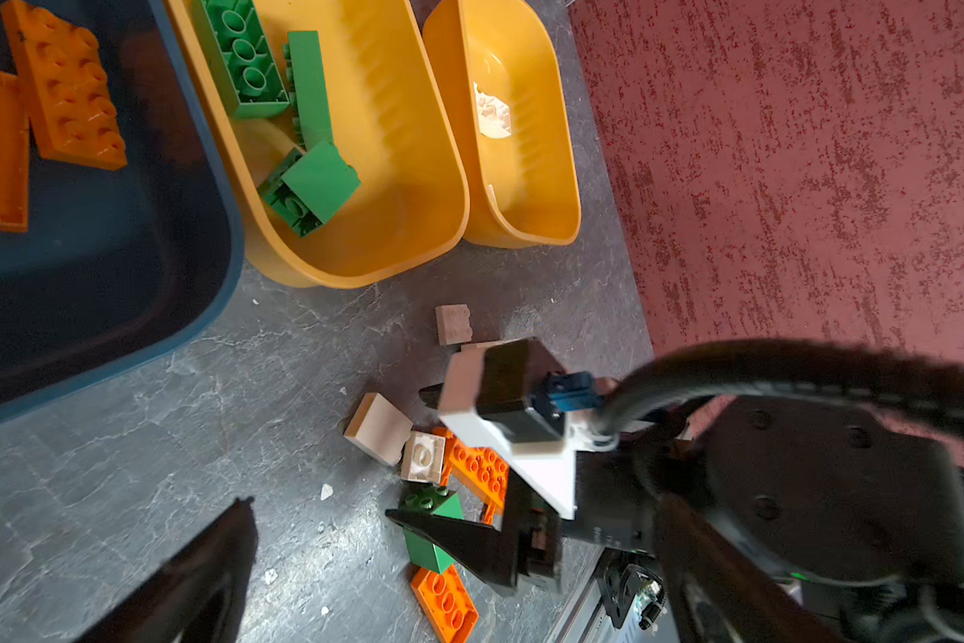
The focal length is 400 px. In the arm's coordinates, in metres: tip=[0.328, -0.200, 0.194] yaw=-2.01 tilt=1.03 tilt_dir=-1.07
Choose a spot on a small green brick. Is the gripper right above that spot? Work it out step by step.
Small green brick: pixel (313, 181)
Spot straight below the gripper: (221, 461)
Error right in the picture ≈ 0.009 m
Error up in the picture ≈ 0.139 m
Picture right, in the arm's axes = (cos(yaw), sin(yaw)) = (cos(-2.01), sin(-2.01)) = (-0.425, -0.905)
Picture up, in the arm's axes = (-sin(yaw), cos(yaw)) = (0.905, -0.425)
Move = error right × picture right + error up × picture up = 0.009 × (-0.425, -0.905) + 0.139 × (0.905, -0.425) = (0.122, -0.067) m
Goal = tip + move = (0.328, -0.200) + (0.122, -0.067) = (0.450, -0.267) m
Length of the move = √(0.122² + (-0.067)²) = 0.139 m
Lined up (within 0.02 m)? 0.139 ≥ 0.02, so no
